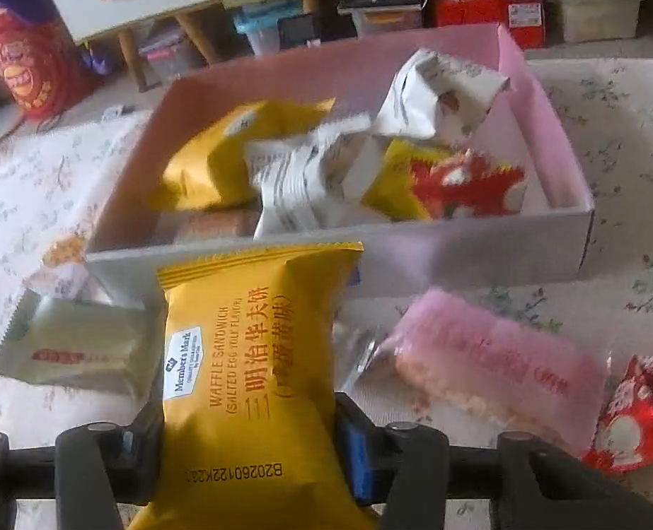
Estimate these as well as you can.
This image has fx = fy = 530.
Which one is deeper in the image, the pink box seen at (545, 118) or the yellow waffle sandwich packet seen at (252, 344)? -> My answer is the pink box.
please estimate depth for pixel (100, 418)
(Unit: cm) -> It's roughly 24.4cm from the lens.
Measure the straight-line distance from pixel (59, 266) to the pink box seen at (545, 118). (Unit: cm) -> My estimate is 30.9cm.
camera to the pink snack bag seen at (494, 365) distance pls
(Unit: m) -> Roughly 0.190m.
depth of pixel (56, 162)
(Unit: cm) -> Estimated at 43.3cm.
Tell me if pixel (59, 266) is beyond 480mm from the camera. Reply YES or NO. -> NO
